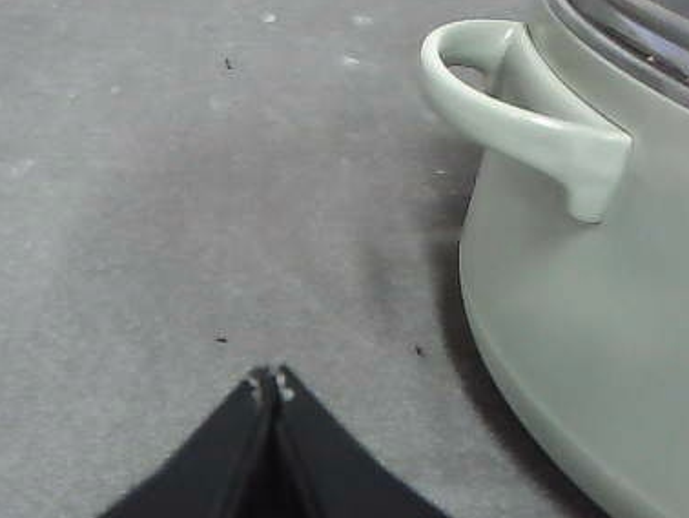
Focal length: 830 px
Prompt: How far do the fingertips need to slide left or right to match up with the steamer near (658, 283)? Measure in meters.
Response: 0.089 meters right, more or less.

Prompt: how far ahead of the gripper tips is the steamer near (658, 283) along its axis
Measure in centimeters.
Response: I'd say 5.9 centimeters.

